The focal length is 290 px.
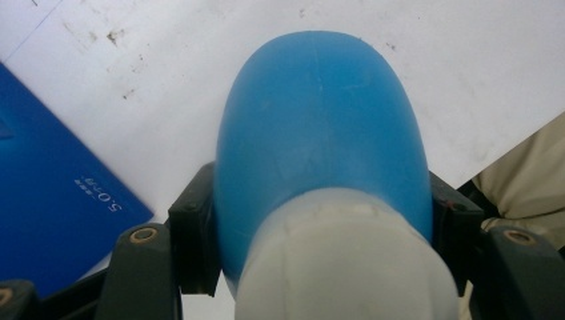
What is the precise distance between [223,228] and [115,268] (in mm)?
29

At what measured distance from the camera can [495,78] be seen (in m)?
0.210

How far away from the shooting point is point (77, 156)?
20.2 centimetres

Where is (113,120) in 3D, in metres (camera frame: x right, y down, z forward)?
(-0.124, -0.029, 0.211)

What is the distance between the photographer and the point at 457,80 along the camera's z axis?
0.210m

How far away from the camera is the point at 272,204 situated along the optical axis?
77 mm

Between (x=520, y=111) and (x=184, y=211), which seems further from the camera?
(x=520, y=111)

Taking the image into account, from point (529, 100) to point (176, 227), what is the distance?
261 mm

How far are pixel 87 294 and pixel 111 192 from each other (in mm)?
157

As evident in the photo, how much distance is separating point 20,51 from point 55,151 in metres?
0.077

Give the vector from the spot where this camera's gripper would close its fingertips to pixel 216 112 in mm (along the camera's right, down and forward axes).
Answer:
(-58, -42, 98)

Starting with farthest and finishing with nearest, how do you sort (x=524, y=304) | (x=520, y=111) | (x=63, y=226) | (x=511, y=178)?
1. (x=511, y=178)
2. (x=520, y=111)
3. (x=63, y=226)
4. (x=524, y=304)

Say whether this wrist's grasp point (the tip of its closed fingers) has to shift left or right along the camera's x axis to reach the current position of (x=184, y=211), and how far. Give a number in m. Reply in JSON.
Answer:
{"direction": "left", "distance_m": 0.036}

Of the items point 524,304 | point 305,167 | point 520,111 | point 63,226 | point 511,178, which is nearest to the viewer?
point 524,304

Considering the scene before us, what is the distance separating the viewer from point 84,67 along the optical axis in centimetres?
20.3

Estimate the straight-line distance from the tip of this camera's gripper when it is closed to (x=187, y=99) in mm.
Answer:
134

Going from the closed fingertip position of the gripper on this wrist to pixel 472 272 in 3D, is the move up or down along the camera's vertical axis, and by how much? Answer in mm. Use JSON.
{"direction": "down", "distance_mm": 23}

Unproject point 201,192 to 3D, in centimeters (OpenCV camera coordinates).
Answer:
(-2.5, 1.0, 9.0)

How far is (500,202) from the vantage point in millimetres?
396

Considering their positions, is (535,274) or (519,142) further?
(519,142)

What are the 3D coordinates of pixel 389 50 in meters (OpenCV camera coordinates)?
(0.076, -0.078, 0.204)

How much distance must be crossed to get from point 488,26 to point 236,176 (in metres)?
0.221

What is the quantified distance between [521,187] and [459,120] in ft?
0.741

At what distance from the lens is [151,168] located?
0.718 feet

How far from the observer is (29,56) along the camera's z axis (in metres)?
0.201

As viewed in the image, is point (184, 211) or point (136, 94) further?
point (136, 94)

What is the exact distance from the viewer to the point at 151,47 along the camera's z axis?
0.659 ft
